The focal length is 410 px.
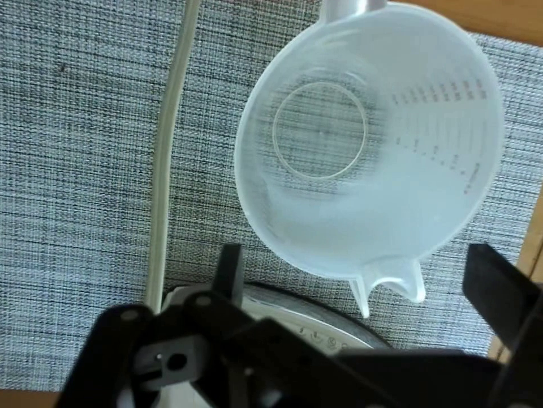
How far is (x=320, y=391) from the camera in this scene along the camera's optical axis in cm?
7.4

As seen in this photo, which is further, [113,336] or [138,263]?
[138,263]

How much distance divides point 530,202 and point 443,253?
3.19 inches

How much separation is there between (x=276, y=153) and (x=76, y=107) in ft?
0.470

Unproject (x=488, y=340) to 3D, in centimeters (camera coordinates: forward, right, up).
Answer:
(37.2, 19.6, -12.4)

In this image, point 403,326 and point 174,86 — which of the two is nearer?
point 174,86

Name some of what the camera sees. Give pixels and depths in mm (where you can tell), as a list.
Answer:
- clear measuring cup (348, 220)
- blue mat (59, 226): 309 mm

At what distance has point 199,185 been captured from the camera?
1.021ft

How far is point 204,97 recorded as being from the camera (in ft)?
0.968

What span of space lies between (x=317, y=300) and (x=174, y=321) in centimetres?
24.5

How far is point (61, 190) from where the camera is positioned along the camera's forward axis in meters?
0.303

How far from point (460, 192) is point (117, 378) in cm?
20.0

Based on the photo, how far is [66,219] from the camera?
0.308 meters

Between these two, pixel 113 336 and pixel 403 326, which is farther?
pixel 403 326

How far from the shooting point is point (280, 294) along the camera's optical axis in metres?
0.338

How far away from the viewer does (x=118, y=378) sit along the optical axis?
0.086 m

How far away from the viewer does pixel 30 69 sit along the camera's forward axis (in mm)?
281

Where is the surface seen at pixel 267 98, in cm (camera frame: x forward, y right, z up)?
(29.8, -0.3, 7.6)
